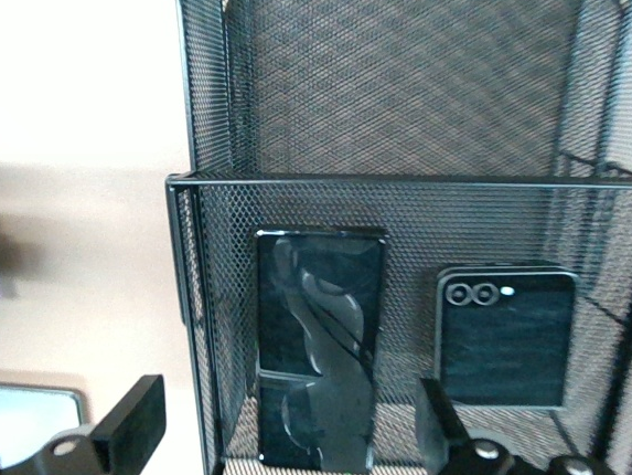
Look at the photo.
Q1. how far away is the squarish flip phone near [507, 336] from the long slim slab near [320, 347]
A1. Approximately 10.0cm

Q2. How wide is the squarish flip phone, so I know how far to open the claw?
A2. Approximately 7.0cm

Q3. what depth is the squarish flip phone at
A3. Approximately 22.5cm

